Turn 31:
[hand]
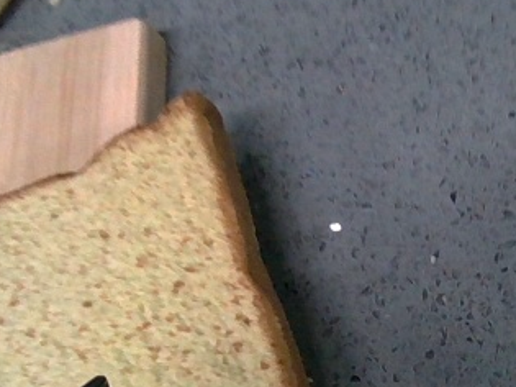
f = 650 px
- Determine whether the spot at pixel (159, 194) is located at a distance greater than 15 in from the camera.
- no
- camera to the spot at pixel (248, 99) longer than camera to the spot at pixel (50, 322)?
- yes
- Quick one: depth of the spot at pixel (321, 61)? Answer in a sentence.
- The spot at pixel (321, 61) sits 8.6 in from the camera.
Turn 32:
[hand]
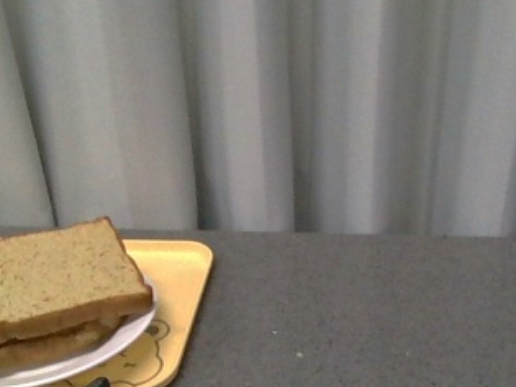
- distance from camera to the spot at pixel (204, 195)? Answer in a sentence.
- In camera coordinates, the spot at pixel (204, 195) has a depth of 30.1 in.
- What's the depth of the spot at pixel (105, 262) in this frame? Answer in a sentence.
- From the viewpoint of this photo, the spot at pixel (105, 262) is 20.8 in away.
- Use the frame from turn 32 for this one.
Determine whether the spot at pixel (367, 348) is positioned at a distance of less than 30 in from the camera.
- yes
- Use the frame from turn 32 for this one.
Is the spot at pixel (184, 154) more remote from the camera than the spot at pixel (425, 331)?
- yes
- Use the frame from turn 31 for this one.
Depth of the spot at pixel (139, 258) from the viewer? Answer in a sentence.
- The distance between the camera and the spot at pixel (139, 258) comes out to 7.3 in.
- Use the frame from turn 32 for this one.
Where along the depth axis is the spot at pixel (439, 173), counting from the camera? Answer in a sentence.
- Measured from the camera, the spot at pixel (439, 173) is 28.3 in away.
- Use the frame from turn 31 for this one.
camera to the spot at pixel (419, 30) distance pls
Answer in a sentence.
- In camera coordinates, the spot at pixel (419, 30) has a depth of 8.1 in.
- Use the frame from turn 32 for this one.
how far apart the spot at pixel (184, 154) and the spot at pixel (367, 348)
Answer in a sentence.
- The distance of the spot at pixel (184, 154) from the spot at pixel (367, 348) is about 12.2 in.
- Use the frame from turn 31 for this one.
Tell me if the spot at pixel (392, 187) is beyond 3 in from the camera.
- yes
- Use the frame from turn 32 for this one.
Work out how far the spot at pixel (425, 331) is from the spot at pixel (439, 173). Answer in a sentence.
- The distance from the spot at pixel (425, 331) to the spot at pixel (439, 173) is 8.8 in.
